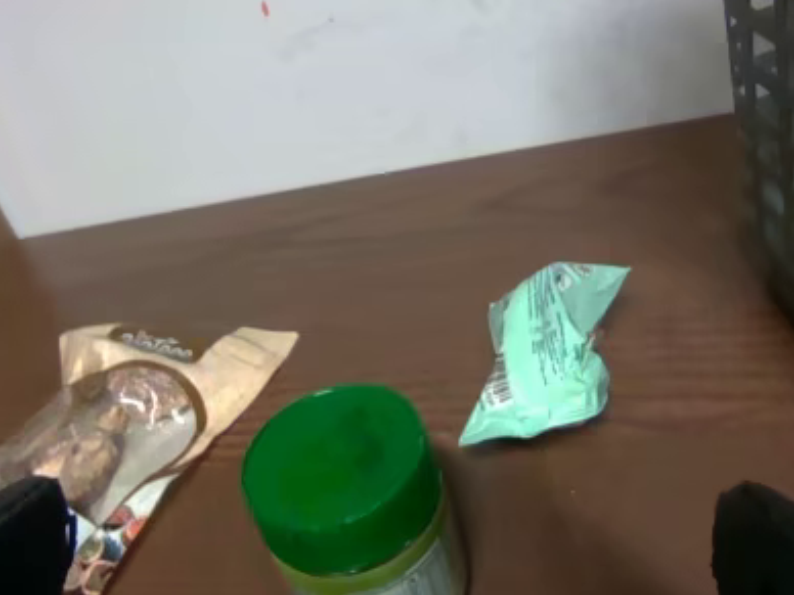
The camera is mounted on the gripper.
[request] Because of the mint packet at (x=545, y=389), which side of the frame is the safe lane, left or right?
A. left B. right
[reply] A. left
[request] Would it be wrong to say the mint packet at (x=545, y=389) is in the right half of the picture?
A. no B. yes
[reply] A. no
